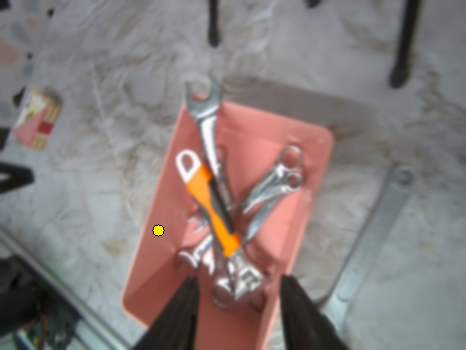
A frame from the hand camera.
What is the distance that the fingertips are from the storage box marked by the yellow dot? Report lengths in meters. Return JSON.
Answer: {"estimate_m": 0.167}
